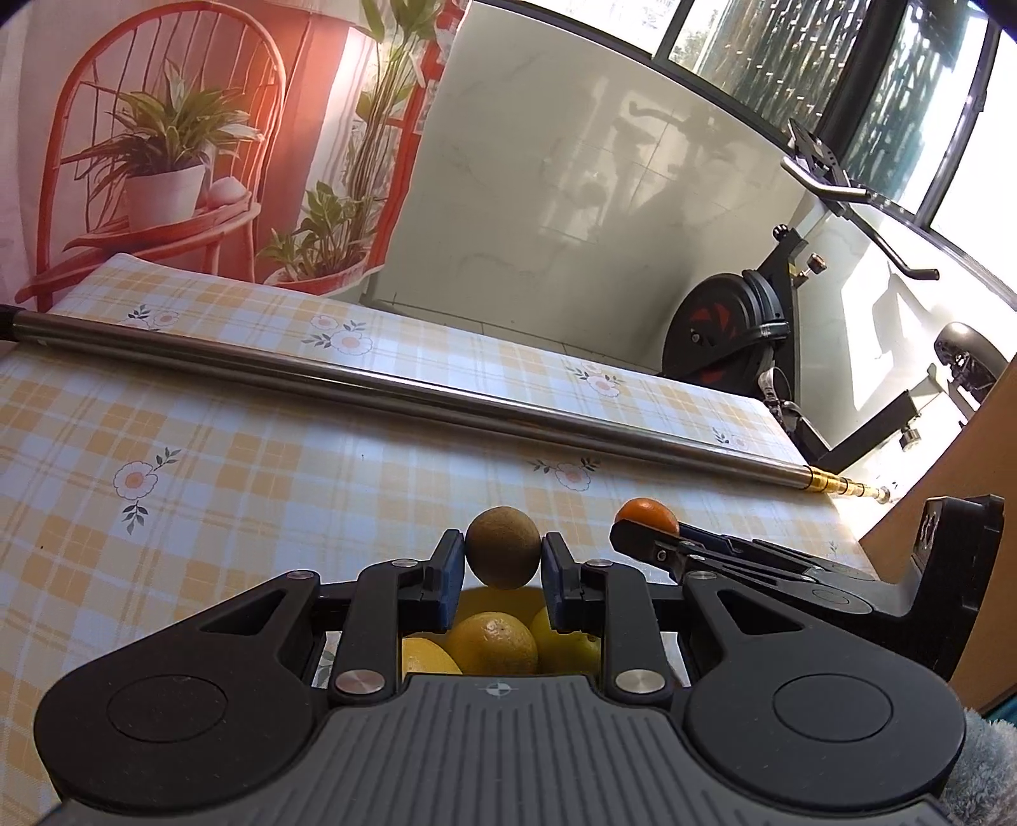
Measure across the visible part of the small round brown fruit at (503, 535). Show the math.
Real span ~ 2.5 cm
Endpoints: (503, 506), (503, 589)
Span in the image = 589 - 506 = 83 px
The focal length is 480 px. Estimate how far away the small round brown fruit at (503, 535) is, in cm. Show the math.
Distance from the camera = focal length * real span / span in the image = 480 * 2.5 / 83 = 14.5 cm
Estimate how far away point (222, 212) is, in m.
0.604
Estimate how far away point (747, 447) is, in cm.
52.3
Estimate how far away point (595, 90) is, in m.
1.073
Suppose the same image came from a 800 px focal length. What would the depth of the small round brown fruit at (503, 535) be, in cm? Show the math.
Distance from the camera = focal length * real span / span in the image = 800 * 2.5 / 83 = 24.1 cm
